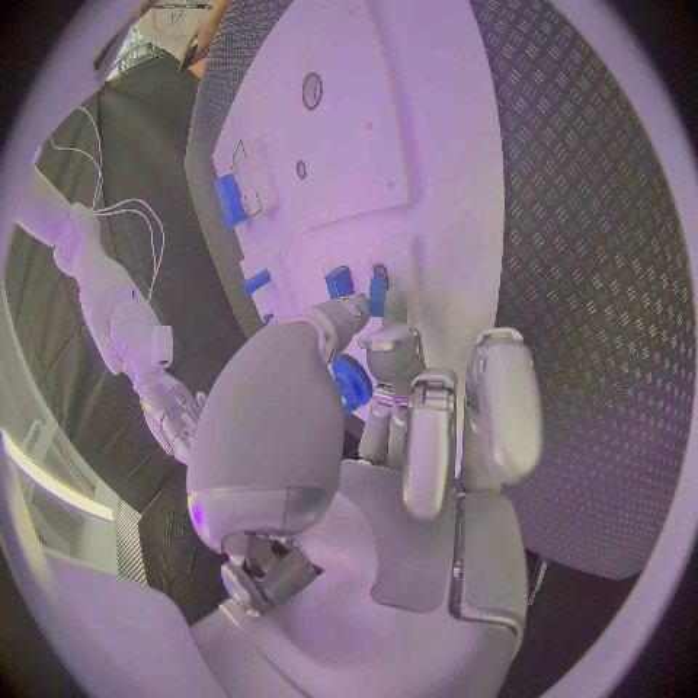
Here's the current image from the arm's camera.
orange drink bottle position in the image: Orange drink bottle not visible
the surface at x=396, y=271 depth: 0.13 m
small blue peg (x, y): x=377, y=295
the surface at x=208, y=367 z-depth: 1.12 m
